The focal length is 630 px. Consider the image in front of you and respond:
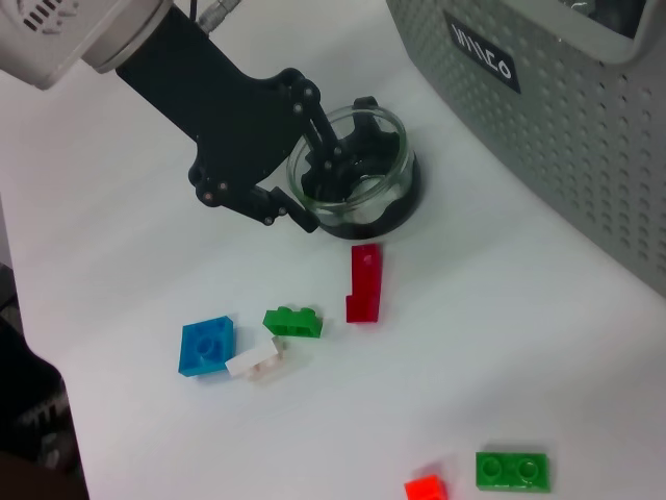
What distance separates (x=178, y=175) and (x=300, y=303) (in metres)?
0.17

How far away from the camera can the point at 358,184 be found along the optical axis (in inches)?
16.02

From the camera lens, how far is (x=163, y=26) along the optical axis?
255 mm

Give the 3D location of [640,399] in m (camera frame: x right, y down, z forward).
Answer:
(0.136, 0.066, 0.287)

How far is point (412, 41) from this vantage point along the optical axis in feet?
1.29

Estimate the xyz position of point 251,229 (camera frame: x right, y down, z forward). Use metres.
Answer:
(-0.061, -0.016, 0.434)

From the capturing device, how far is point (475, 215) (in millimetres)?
368

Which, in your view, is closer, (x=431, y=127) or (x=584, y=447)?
(x=584, y=447)

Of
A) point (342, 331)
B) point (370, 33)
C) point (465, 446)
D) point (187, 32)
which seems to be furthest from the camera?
point (370, 33)

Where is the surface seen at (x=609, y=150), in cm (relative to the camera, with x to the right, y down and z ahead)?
(10.3, -3.9, 24.4)

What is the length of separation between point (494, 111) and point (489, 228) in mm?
70

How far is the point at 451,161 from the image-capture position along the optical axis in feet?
1.29

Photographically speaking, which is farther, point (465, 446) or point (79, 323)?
point (79, 323)

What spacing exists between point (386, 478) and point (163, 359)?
0.562 ft

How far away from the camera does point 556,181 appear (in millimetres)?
305

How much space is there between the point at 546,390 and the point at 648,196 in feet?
0.36

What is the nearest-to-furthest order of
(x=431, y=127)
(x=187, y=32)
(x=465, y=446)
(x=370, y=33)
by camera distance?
(x=187, y=32) < (x=465, y=446) < (x=431, y=127) < (x=370, y=33)

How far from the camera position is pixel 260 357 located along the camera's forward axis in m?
0.36

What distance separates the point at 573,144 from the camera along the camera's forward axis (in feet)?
0.87

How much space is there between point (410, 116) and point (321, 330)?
0.16 metres

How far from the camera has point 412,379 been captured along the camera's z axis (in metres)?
0.33

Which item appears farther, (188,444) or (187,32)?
(188,444)

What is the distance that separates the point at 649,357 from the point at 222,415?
0.23 m
